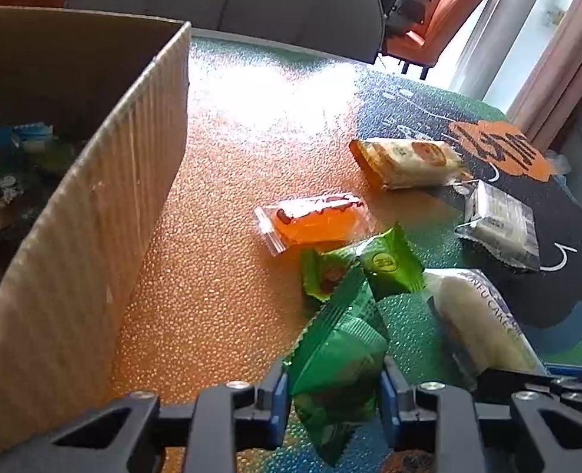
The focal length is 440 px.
Q: Depth order question: does the cardboard box at pixel column 105, row 198 come after the orange jelly packet at pixel column 315, row 219 going away from the camera? True or false?
A: false
Q: Which is nearer in depth, the spot at column 13, row 276 or the spot at column 126, row 157?
A: the spot at column 13, row 276
Q: distance camera the tan biscuit pack at pixel column 409, row 160
A: about 313 millimeters
Q: depth check: the spot at column 507, row 435 vs the green snack packet at pixel column 337, row 358, which is farther
A: the green snack packet at pixel column 337, row 358
